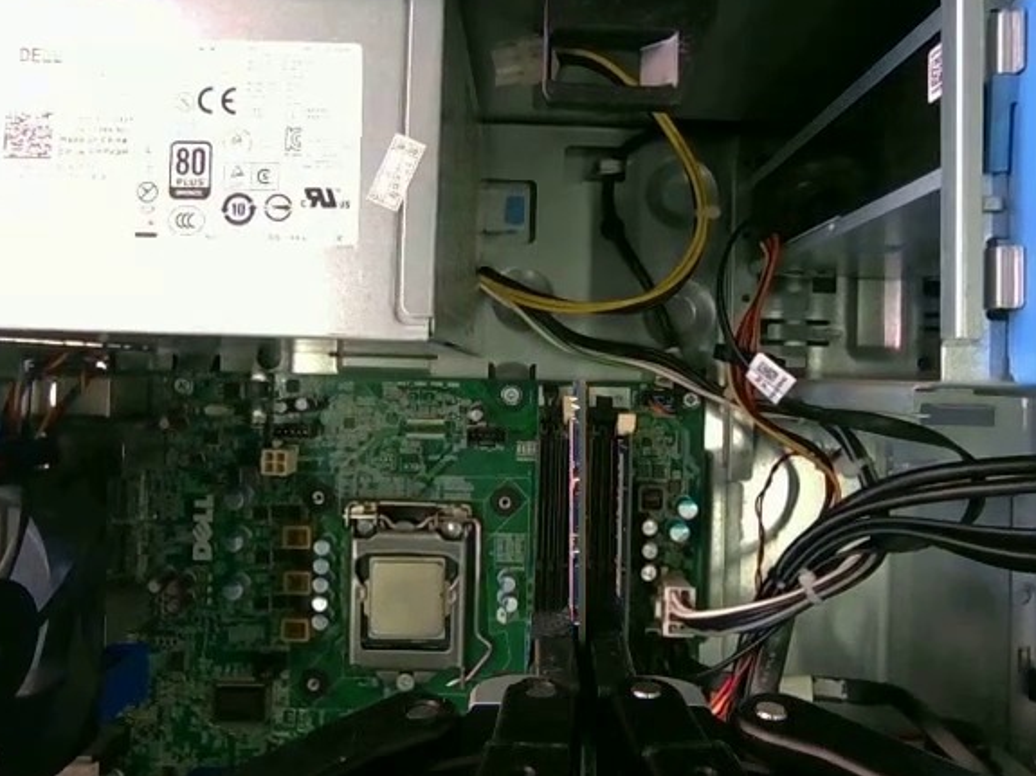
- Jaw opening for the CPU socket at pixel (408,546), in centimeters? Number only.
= 4.5
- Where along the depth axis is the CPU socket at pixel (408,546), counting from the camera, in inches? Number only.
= 11.1
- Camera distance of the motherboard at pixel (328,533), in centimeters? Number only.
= 28.5
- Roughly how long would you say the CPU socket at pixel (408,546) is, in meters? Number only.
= 0.065
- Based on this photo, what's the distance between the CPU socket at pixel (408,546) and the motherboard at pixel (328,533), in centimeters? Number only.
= 3.3
